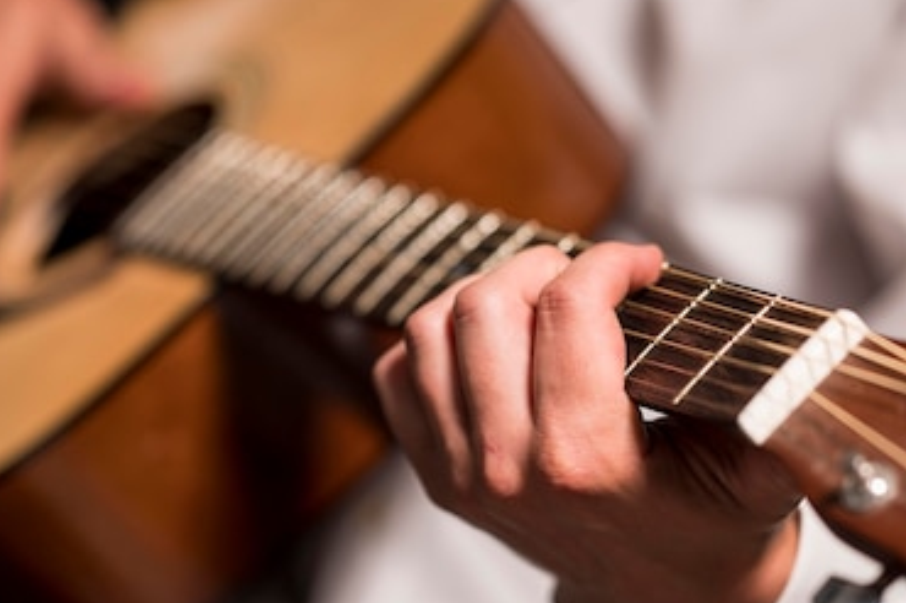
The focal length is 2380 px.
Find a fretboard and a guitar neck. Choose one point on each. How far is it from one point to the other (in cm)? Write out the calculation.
Fretboard: at (437, 248), depth: about 82.2 cm
Guitar neck: at (831, 415), depth: about 64.3 cm
Offset in the image plane: about 13.3 cm
Depth offset = 82.2 - 64.3 = 17.9 cm
Straight-line distance = sqrt(offset in the image plane^2 + depth offset^2) = sqrt(13.3^2 + 17.9^2) = 22.3 cm
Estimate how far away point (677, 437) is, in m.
0.689
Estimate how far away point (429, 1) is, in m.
1.031
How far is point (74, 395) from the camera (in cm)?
92.2
